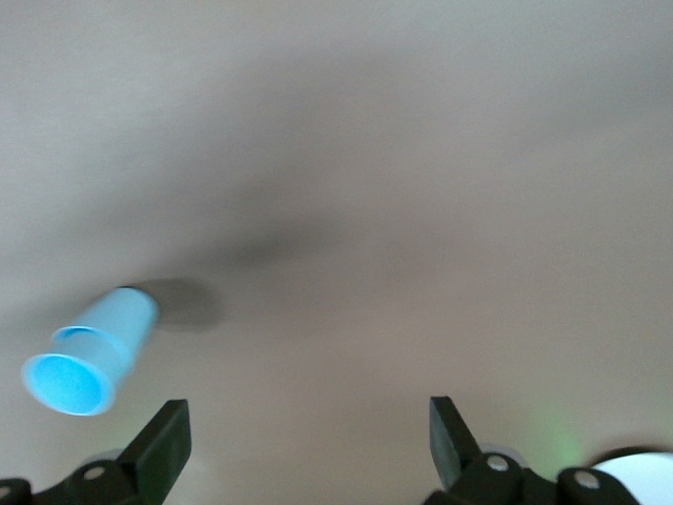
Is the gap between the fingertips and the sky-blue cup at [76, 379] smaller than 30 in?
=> yes
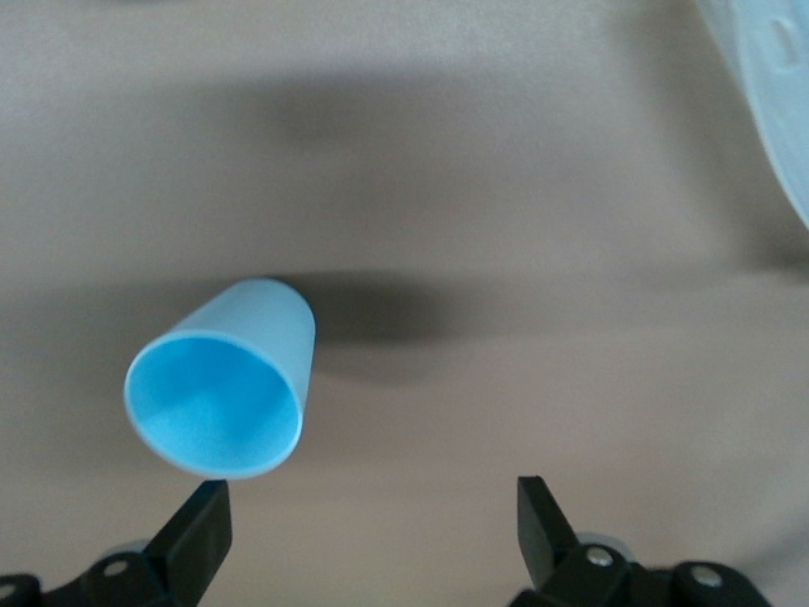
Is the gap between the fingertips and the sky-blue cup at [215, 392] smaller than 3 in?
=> no
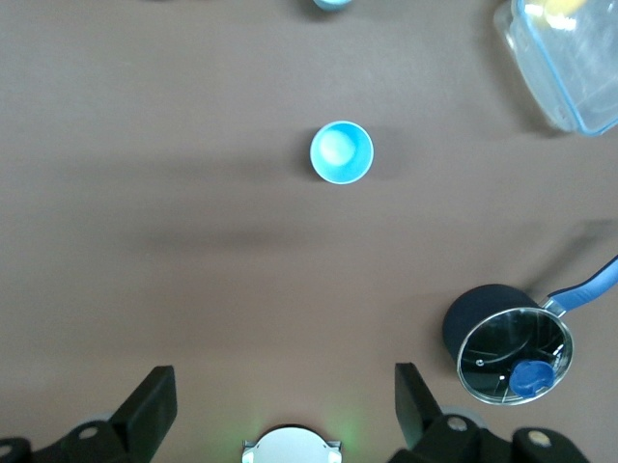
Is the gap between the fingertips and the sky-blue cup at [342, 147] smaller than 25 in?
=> yes
